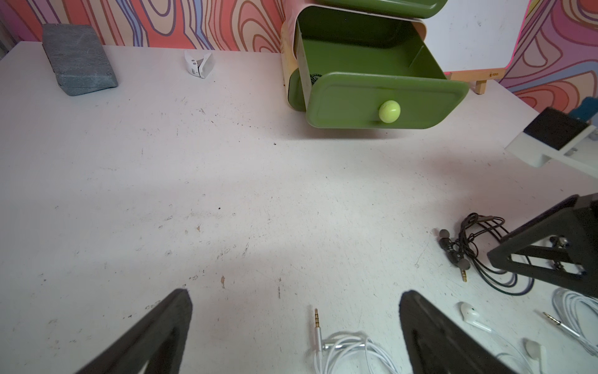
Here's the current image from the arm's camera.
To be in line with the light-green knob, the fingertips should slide 4.1 inches to the right.
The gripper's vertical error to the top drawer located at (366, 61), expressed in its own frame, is 3.9 inches up.
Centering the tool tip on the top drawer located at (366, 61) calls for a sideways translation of 4.3 inches to the right.
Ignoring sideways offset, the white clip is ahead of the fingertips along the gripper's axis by 14.5 inches.
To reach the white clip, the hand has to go left.
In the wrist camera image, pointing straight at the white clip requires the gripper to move up.
